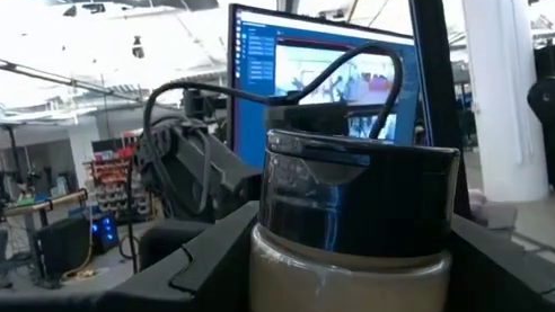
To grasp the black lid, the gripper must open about 2.3 cm.
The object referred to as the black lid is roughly 4.2 cm long.
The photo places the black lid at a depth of 7.2 cm.
